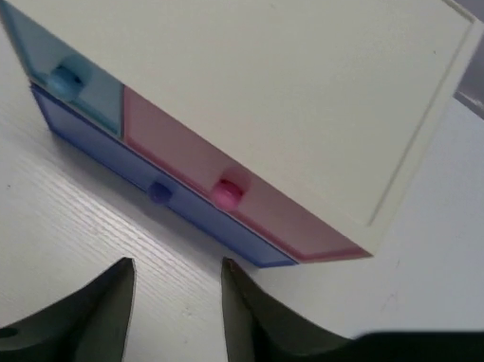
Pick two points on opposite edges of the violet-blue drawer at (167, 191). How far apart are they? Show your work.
Actual size: about 22.4 cm
Edges: (38, 104), (276, 265)
Apparent size = sqrt((276 - 38)^2 + (265 - 104)^2) = 287 px
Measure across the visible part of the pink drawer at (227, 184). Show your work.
Actual size: about 15.0 cm
Edges: (123, 113), (336, 259)
Apparent size = sqrt((336 - 123)^2 + (259 - 113)^2) = 258 px
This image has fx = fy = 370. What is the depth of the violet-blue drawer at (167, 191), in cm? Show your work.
Depth = focal length * actual size / apparent size = 370 * 22.4 / 287 = 28.9 cm
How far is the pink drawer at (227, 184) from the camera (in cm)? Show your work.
Depth = focal length * actual size / apparent size = 370 * 15.0 / 258 = 21.5 cm
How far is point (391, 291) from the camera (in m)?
0.36
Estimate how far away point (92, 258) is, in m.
0.32
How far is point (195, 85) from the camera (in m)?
0.18
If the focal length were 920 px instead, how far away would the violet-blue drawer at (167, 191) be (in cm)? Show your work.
Depth = focal length * actual size / apparent size = 920 * 22.4 / 287 = 71.8 cm
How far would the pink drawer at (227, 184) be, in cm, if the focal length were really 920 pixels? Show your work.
Depth = focal length * actual size / apparent size = 920 * 15.0 / 258 = 53.5 cm
